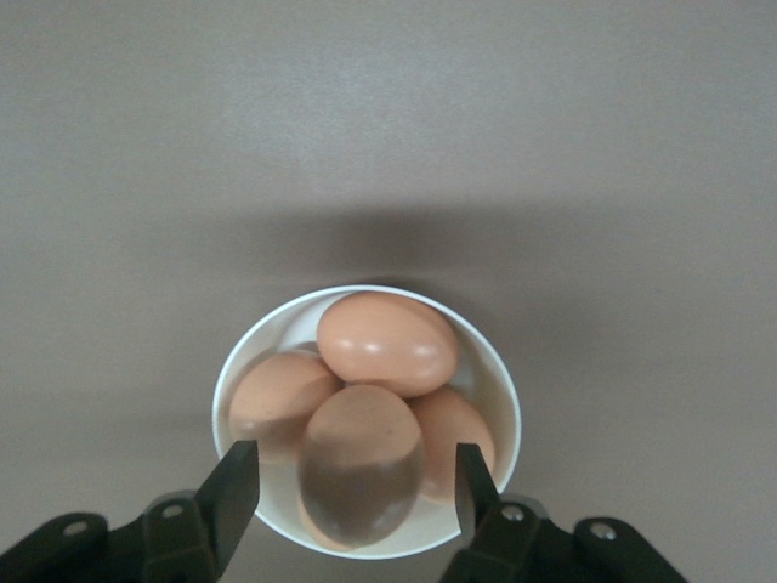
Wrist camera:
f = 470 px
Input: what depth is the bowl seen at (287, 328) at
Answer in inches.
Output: From the viewpoint of this photo, the bowl seen at (287, 328) is 7.9 inches away.
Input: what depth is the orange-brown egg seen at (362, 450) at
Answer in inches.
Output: From the viewpoint of this photo, the orange-brown egg seen at (362, 450) is 6.1 inches away.
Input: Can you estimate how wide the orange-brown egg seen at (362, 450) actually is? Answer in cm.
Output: To grasp the orange-brown egg seen at (362, 450), the gripper must open about 4.3 centimetres.
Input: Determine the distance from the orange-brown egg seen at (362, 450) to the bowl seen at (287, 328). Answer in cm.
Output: distance from the orange-brown egg seen at (362, 450) to the bowl seen at (287, 328) is roughly 6.8 centimetres
